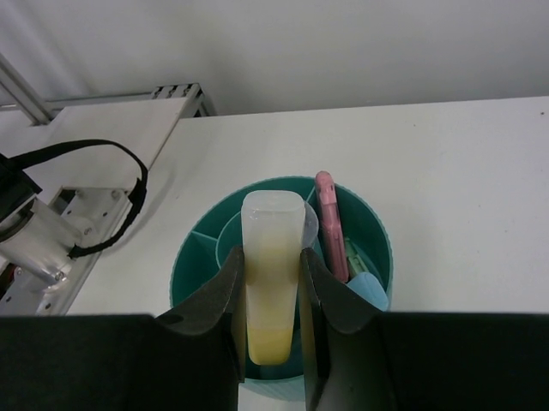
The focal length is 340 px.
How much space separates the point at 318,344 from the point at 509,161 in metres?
0.352

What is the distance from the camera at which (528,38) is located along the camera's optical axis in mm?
418

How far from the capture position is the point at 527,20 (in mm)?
403

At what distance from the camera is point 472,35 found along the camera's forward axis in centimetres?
43.0

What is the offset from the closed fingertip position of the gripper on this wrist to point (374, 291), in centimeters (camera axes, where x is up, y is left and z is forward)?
(-2.1, -5.1, 2.6)

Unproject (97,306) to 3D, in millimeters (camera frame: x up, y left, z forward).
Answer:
(-100, 190, 346)

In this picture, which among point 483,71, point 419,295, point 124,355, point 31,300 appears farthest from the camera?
point 483,71

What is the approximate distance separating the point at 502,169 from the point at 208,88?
47.4 centimetres

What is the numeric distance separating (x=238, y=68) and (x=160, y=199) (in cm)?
26.8

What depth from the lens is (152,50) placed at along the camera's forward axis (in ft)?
1.856

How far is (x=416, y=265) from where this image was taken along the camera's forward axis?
11.64 inches

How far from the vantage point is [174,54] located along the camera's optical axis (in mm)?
562

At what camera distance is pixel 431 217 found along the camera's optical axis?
12.65 inches

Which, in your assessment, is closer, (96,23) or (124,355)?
(124,355)

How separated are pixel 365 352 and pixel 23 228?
38.3cm

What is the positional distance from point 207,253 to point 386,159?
0.752ft

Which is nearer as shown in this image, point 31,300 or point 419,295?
point 419,295

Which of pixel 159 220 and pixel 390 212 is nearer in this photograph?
pixel 390 212

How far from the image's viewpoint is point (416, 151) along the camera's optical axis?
1.233 feet

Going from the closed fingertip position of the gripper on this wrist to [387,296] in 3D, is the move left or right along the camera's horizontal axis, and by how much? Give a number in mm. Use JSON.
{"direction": "right", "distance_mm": 63}

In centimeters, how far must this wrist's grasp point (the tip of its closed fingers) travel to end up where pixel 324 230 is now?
9.8

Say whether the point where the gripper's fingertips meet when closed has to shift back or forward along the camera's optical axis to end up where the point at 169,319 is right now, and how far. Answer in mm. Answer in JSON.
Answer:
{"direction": "back", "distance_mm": 73}

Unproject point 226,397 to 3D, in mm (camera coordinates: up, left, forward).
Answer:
(-43, 12, 76)

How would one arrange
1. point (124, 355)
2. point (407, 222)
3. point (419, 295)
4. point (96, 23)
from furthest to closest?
1. point (96, 23)
2. point (407, 222)
3. point (419, 295)
4. point (124, 355)

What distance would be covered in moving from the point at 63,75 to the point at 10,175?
0.478 meters

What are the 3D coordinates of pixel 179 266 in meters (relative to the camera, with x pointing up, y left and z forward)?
(-0.041, 0.072, 0.240)

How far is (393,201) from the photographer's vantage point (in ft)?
1.121
